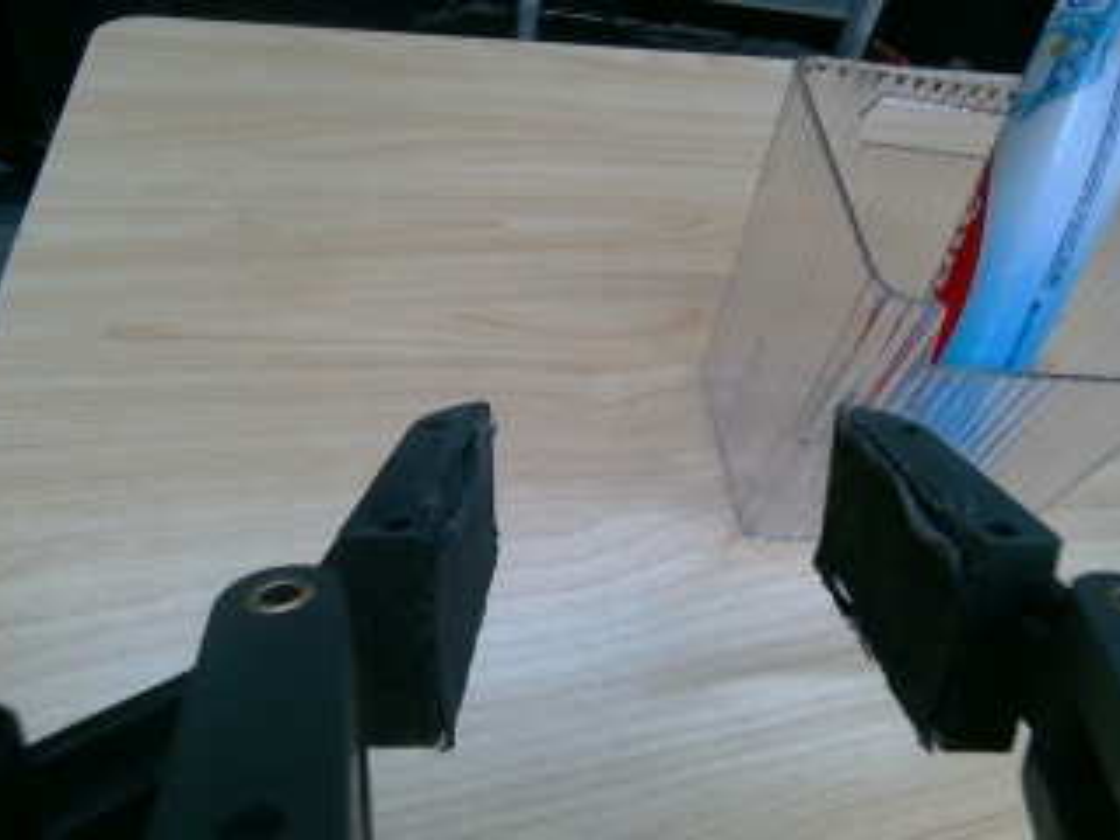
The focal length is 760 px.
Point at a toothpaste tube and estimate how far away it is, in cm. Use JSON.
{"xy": [1114, 50], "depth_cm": 19.5}
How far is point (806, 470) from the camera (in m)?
0.21
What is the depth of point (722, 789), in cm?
19.4
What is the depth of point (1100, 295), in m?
0.23
